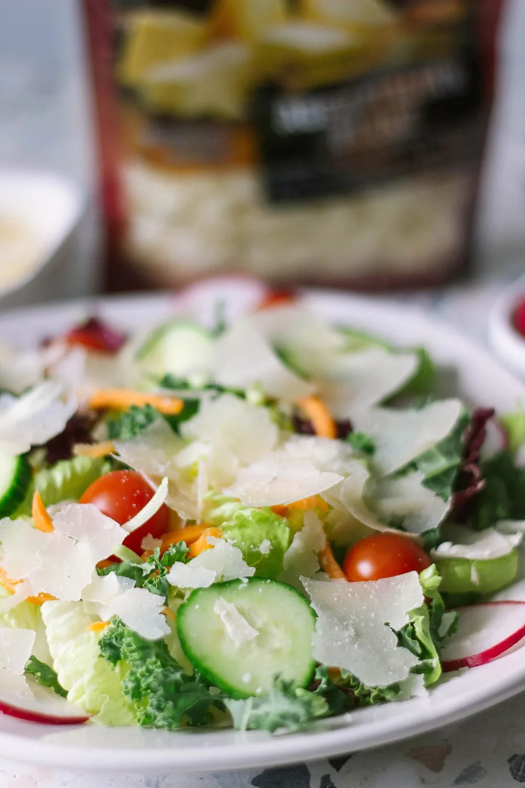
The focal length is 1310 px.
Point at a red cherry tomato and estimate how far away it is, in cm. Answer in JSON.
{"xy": [383, 557], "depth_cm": 40.1}
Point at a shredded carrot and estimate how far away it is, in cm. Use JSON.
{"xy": [134, 400], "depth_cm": 46.9}
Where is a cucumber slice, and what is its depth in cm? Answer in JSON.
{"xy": [248, 634], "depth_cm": 37.2}
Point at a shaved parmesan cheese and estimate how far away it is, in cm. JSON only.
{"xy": [364, 625], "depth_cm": 38.1}
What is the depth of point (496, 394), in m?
0.501
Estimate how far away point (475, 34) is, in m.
0.645
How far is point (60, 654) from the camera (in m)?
0.387
